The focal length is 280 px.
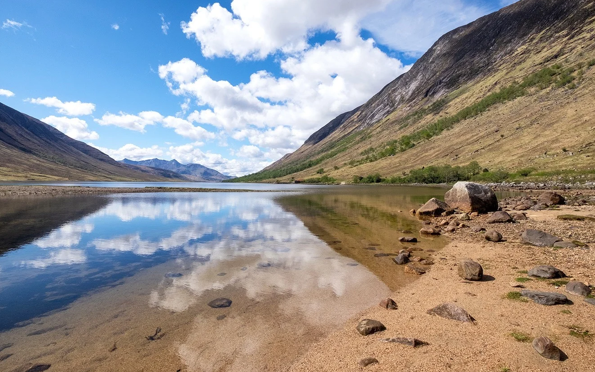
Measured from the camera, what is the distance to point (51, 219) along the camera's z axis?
3300 centimetres

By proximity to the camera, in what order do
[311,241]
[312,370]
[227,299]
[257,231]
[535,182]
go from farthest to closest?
1. [535,182]
2. [257,231]
3. [311,241]
4. [227,299]
5. [312,370]

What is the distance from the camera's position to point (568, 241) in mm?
17290

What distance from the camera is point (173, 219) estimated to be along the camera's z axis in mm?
34818

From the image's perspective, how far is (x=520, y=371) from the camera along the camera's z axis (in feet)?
21.2

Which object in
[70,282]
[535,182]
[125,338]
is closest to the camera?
[125,338]

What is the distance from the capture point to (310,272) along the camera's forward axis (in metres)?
14.7

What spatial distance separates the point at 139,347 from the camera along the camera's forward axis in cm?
812

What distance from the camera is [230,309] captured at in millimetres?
10478

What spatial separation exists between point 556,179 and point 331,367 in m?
84.8

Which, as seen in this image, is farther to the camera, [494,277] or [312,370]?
[494,277]

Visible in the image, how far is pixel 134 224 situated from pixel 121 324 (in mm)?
23926

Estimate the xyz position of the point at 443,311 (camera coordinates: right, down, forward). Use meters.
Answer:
(4.81, 4.13, 9.68)

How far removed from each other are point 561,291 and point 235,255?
50.2ft

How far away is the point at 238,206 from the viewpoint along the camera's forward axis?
49.9m

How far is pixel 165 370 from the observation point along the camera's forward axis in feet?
23.5

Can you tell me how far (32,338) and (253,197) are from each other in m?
68.0

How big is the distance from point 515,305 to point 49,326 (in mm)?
15611

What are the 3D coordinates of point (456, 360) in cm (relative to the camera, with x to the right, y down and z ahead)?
(384, 423, 716)

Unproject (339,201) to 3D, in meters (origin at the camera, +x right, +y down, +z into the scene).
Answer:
(8.55, 3.25, 59.55)

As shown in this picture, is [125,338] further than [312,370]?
Yes

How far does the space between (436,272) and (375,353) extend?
807 centimetres

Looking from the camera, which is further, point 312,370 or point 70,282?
point 70,282
